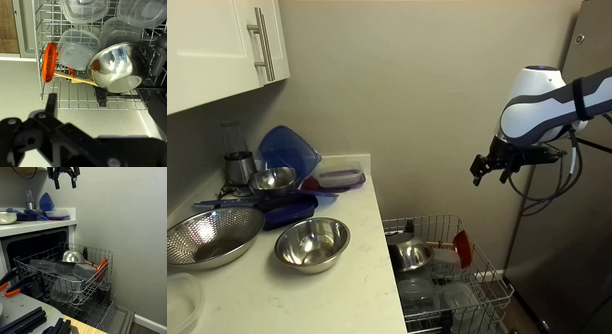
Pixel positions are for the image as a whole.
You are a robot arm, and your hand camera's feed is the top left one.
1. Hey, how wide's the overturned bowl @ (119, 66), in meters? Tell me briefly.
The overturned bowl @ (119, 66) is roughly 0.258 meters across.
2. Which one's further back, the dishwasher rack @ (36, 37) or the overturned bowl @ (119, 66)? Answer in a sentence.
Given the dishwasher rack @ (36, 37) and the overturned bowl @ (119, 66), the farther one from the lens is the overturned bowl.
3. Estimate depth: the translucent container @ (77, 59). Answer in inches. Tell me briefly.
The translucent container @ (77, 59) sits 26.6 inches from the camera.
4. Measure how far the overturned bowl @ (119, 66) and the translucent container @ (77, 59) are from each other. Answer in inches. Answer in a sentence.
Taking depth into account, the overturned bowl @ (119, 66) and the translucent container @ (77, 59) are 6.4 inches apart.
